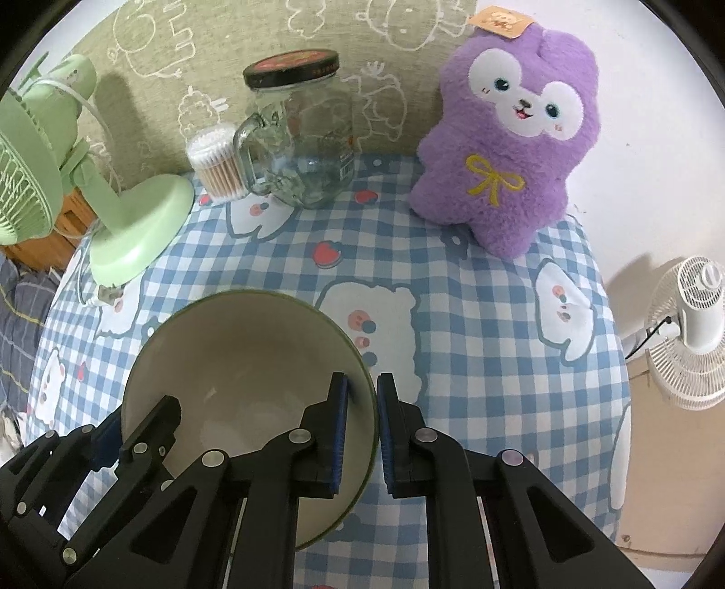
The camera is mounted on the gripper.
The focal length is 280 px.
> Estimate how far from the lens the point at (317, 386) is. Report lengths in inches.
5.8 inches
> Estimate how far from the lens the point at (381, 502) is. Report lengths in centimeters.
14.8 centimeters
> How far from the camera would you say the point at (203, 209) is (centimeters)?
25.9 centimeters
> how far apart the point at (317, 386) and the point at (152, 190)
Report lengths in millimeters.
329 millimeters
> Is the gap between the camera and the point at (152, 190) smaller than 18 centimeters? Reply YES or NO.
NO
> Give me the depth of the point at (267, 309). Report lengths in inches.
5.5 inches
